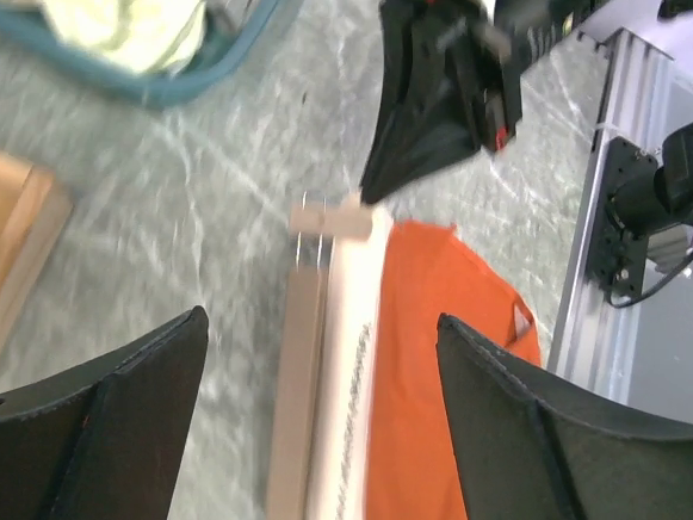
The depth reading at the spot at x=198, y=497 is 33.5 centimeters.
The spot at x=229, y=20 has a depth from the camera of 41.6 centimeters.
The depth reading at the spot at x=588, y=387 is 46.7 centimeters.
